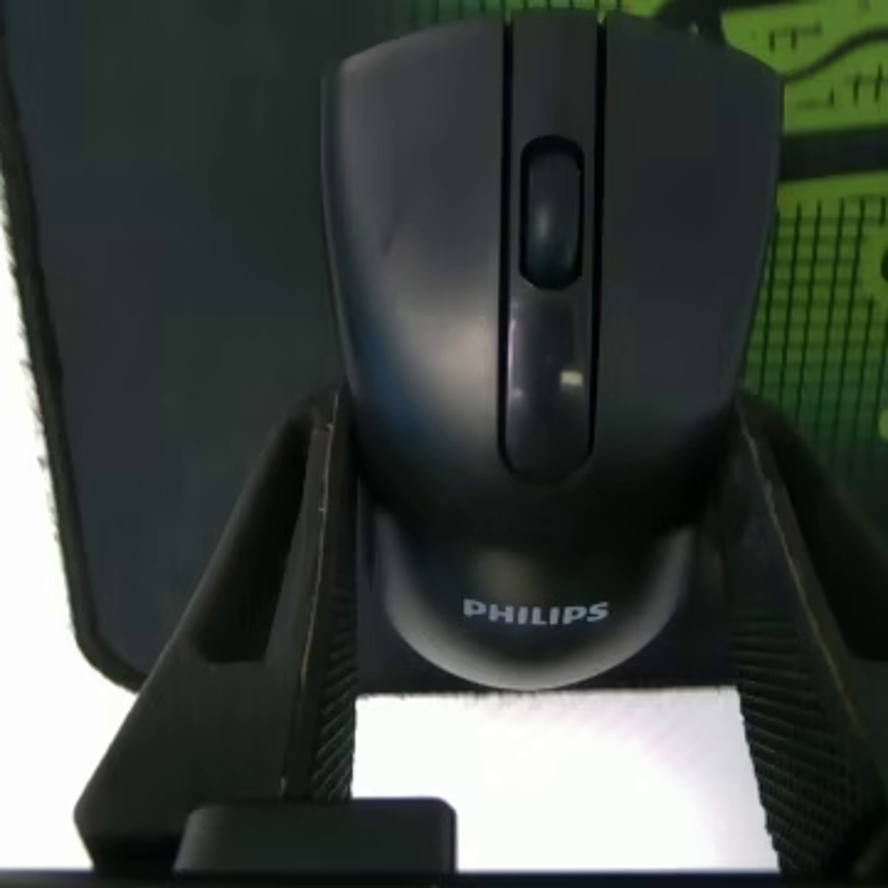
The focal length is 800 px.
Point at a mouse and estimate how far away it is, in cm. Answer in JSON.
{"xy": [553, 139], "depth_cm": 9.0}
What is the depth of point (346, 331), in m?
0.106
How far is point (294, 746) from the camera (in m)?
0.071
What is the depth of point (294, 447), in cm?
10.8
